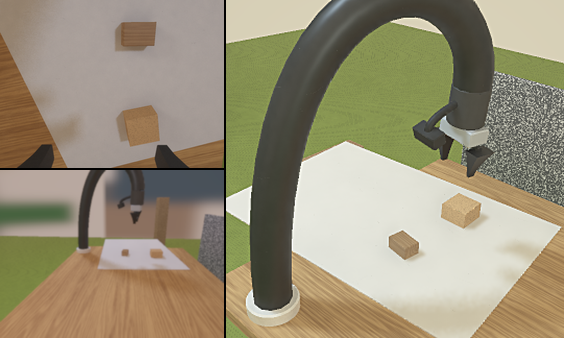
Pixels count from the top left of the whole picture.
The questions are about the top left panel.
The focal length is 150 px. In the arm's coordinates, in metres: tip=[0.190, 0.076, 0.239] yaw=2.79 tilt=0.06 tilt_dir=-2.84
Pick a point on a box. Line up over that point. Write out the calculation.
Box: at (141, 125)
Spot straight below the gripper: (101, 69)
Offset right in the image: about 0.077 m
Offset up in the image: about -0.100 m
Image right, in the arm's axes = (cos(yaw), sin(yaw)) = (cos(2.79), sin(2.79)) = (-0.939, 0.344)
Image up, in the arm's axes = (-sin(yaw), cos(yaw)) = (-0.344, -0.939)
Move = offset right * image right + offset up * image up = 0.077 * (-0.939, 0.344) + (-0.100) * (-0.344, -0.939) = (-0.038, 0.120) m
New position = tip + move = (0.190, 0.076) + (-0.038, 0.120) = (0.152, 0.196) m
Length of the move = sqrt((-0.038)^2 + 0.120^2) = 0.126 m
Already lined up (within 0.02 m)? 0.126 >= 0.02, so no
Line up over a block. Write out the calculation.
Block: at (138, 33)
Spot straight below the gripper: (101, 69)
Offset right in the image: about 0.057 m
Offset up in the image: about 0.066 m
Image right, in the arm's axes = (cos(yaw), sin(yaw)) = (cos(2.79), sin(2.79)) = (-0.939, 0.344)
Image up, in the arm's axes = (-sin(yaw), cos(yaw)) = (-0.344, -0.939)
Move = offset right * image right + offset up * image up = 0.057 * (-0.939, 0.344) + 0.066 * (-0.344, -0.939) = (-0.076, -0.042) m
New position = tip + move = (0.190, 0.076) + (-0.076, -0.042) = (0.114, 0.034) m
Length of the move = sqrt((-0.076)^2 + (-0.042)^2) = 0.087 m
Already lined up (within 0.02 m)? 0.087 >= 0.02, so no
